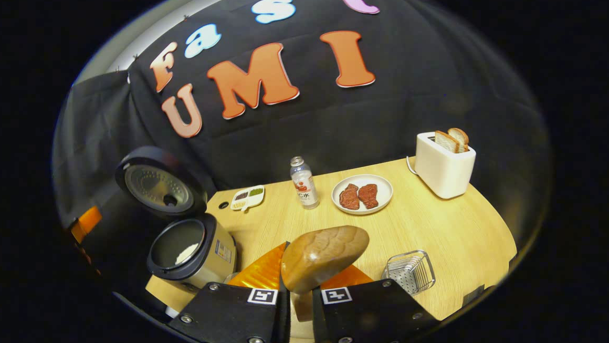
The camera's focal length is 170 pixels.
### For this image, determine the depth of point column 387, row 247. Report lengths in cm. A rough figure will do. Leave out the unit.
33

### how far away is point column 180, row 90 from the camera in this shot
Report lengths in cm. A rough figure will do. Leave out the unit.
56

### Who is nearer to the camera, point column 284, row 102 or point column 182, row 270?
point column 182, row 270

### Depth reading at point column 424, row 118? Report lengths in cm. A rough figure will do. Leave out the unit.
58

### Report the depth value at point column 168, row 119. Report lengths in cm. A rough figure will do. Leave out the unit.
62

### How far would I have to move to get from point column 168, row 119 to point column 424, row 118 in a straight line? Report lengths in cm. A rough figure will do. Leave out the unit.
125

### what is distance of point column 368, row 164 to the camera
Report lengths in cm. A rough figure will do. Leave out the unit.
74

